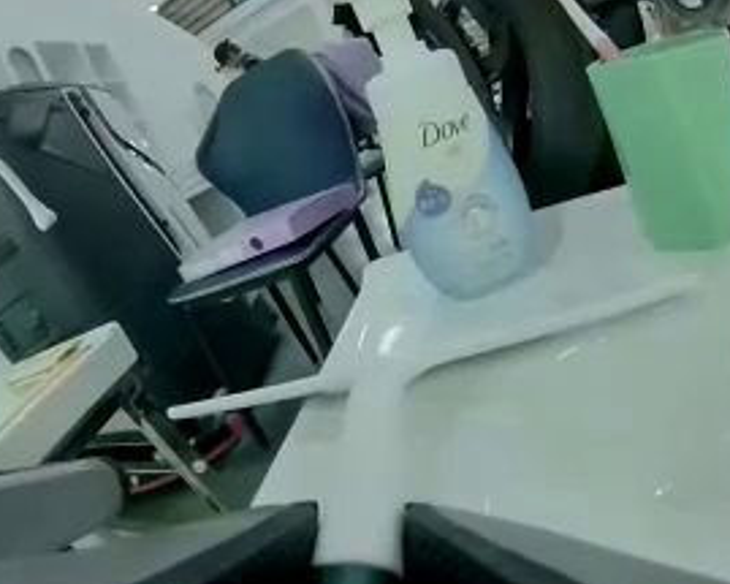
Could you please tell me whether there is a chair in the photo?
Yes, there is a dark chair in the background.
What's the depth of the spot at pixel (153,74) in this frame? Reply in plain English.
The spot at pixel (153,74) is at a depth of 275.4 cm.
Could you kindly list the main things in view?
Pump bottle, green container, white table, dark chair, purple item, white held object, gripper jaws
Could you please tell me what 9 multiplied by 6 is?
Nine multiplied by six is 54.
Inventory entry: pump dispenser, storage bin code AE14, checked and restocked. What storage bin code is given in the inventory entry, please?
The storage bin code is AE14.
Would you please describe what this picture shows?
A gripper holds a white object over a white table with a pump bottle and a green container, while a chair and other furniture stand behind.
